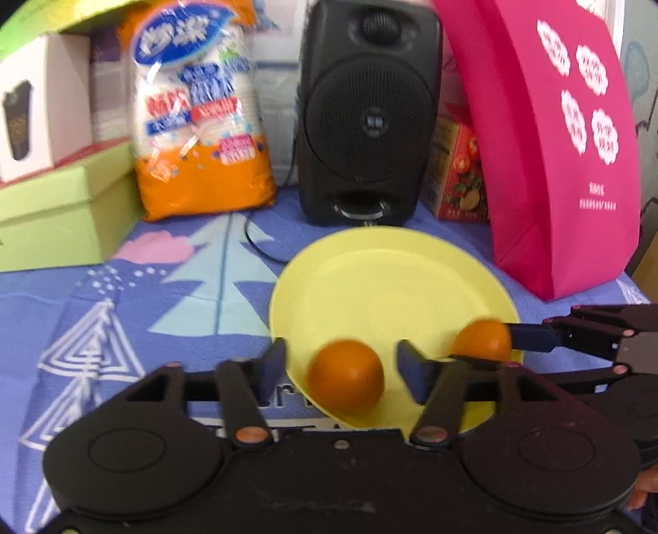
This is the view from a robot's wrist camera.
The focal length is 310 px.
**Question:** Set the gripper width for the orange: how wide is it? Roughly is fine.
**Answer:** About 2 inches.

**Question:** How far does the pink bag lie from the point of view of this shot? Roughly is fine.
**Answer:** About 9 inches.

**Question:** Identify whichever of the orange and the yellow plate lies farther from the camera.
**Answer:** The yellow plate.

